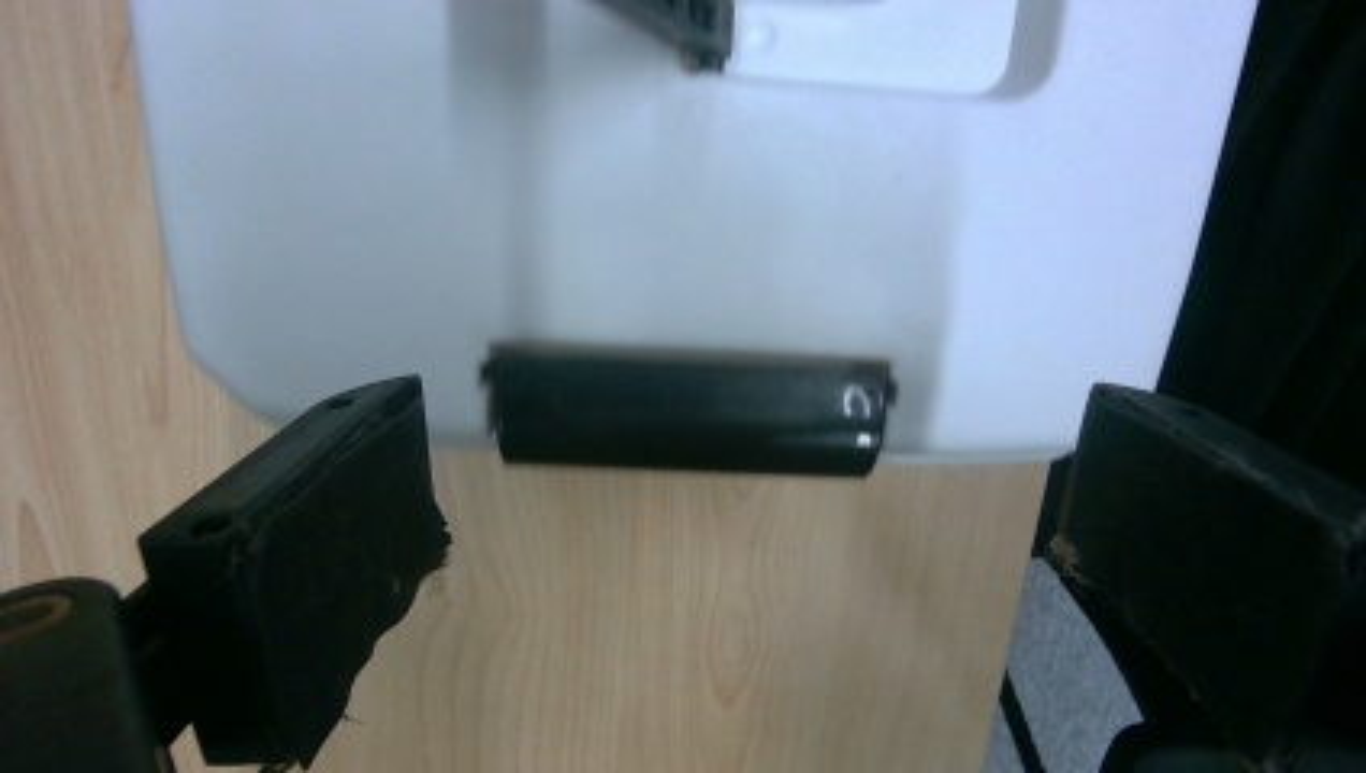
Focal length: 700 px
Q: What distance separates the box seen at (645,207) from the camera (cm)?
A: Approximately 11.5 centimetres
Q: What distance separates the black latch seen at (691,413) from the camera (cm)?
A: Approximately 12.0 centimetres
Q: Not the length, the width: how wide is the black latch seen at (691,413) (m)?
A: Approximately 0.020 metres
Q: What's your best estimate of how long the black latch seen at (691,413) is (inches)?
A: Approximately 2.7 inches
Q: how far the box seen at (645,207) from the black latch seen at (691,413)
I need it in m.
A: Approximately 0.035 metres
